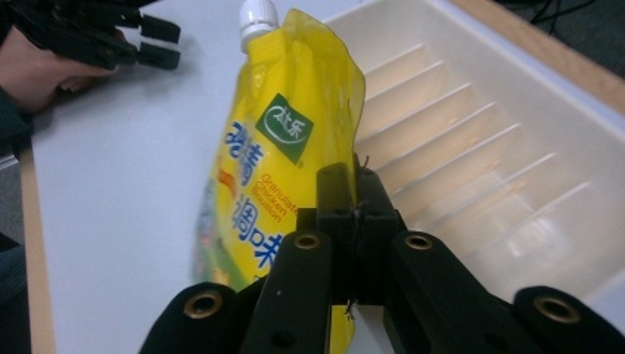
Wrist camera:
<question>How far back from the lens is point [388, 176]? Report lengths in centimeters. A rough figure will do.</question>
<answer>23 cm</answer>
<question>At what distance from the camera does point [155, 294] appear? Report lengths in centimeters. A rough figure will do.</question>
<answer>25 cm</answer>
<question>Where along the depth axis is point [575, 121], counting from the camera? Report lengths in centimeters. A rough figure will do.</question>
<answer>19 cm</answer>
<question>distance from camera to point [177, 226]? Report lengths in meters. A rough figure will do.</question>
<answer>0.28 m</answer>
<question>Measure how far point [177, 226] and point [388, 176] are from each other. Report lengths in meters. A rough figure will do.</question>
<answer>0.18 m</answer>
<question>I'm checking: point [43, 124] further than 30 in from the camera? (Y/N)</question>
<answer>N</answer>
